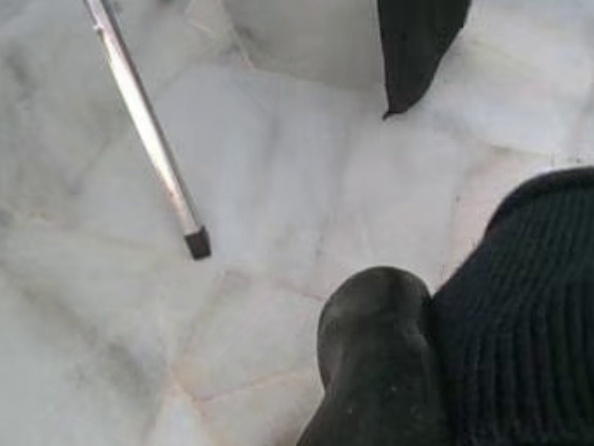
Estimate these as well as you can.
Query: Answer this for the image: pixel (422,399) closer to the camera than pixel (39,201)? True or false?
Result: True.
Query: Measure how far pixel (431,197) and pixel (422,399) are from each other. I need it in cm. Leave out the unit.
Result: 77.3
Query: How far off is pixel (201,290) from whoever took this picture? I need it in cm. Leave out the unit.
Result: 81.6
